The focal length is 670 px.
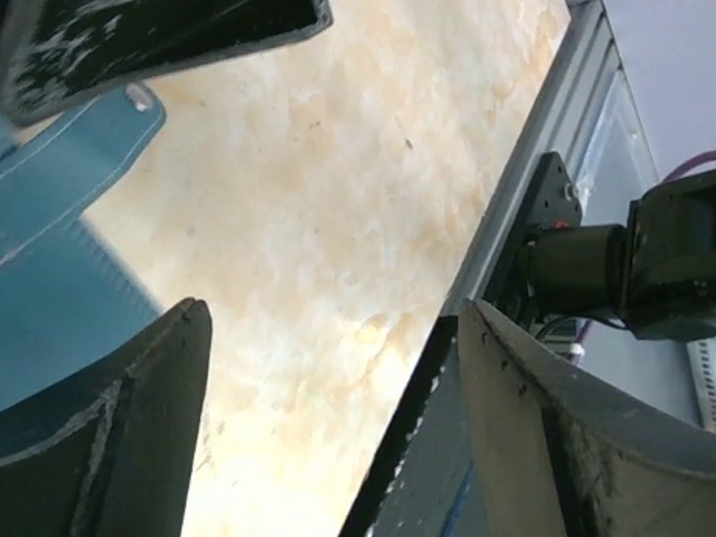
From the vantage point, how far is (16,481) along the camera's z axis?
6.1cm

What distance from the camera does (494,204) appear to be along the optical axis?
45.4 cm

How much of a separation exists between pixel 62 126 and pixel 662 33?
0.61 meters

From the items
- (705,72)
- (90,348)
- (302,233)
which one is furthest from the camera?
(705,72)

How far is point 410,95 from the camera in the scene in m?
0.38

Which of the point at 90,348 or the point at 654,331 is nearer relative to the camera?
the point at 90,348

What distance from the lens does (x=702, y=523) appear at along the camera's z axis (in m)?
0.05

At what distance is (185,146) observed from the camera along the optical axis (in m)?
0.25

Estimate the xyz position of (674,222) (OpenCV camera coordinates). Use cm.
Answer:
(17.8, -2.6, 38.2)

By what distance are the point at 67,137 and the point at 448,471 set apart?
29.2cm

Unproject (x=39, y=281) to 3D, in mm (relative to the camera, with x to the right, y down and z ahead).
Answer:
(-87, 4, 179)

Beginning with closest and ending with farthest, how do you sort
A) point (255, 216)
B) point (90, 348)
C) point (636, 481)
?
point (636, 481), point (90, 348), point (255, 216)

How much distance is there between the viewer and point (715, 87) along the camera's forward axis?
2.125 ft

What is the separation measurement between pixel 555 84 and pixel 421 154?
0.22 meters

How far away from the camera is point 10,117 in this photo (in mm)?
147

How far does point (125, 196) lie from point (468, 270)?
0.797ft

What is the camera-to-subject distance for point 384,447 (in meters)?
0.35

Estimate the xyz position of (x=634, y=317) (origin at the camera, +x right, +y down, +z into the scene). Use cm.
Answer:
(16.0, 2.8, 39.8)

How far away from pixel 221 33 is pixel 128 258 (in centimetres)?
10.8

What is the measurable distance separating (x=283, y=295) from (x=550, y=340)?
0.26 meters

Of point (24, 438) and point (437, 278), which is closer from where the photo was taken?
point (24, 438)

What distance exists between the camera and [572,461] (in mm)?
80

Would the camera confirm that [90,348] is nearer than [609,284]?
Yes
